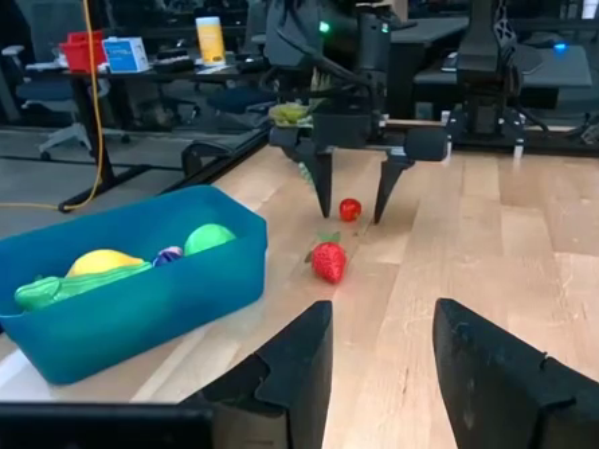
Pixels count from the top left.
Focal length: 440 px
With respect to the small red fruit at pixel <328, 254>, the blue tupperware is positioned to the left in the frame.
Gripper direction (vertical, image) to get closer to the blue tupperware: down.
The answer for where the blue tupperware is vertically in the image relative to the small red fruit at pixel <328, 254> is down.
